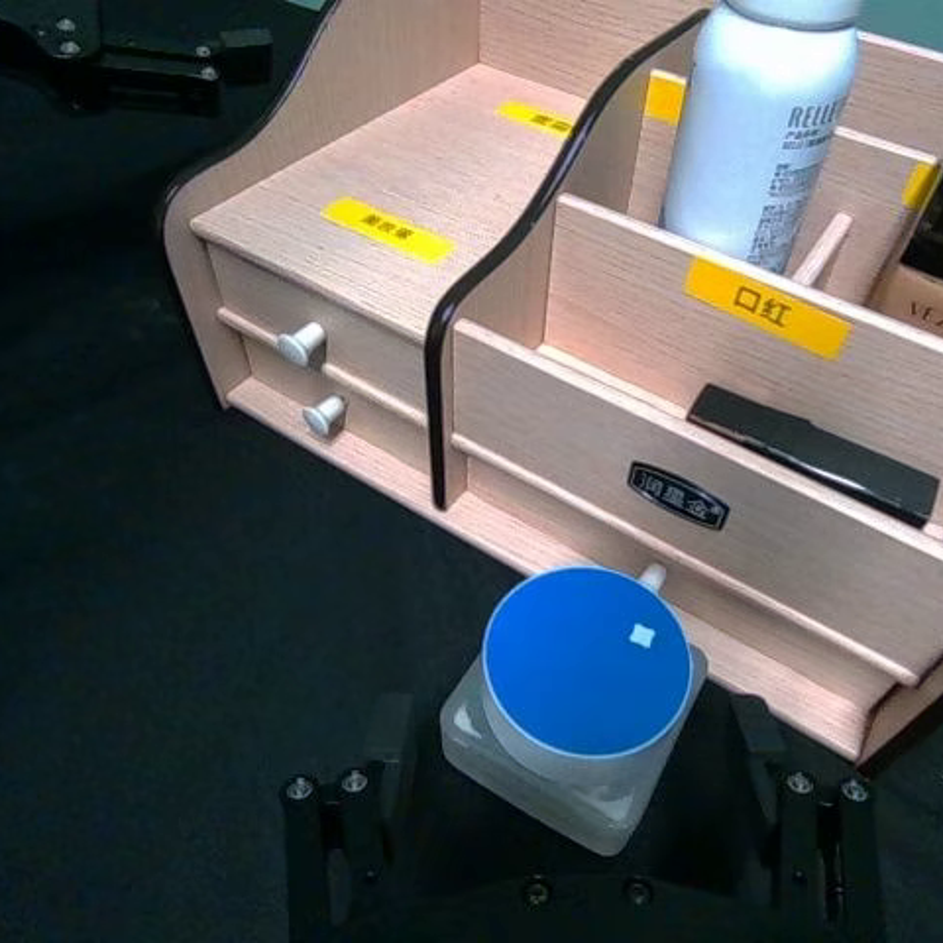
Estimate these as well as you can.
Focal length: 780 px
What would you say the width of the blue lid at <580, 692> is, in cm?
5.2 centimeters
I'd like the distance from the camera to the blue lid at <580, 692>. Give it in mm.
191 millimeters
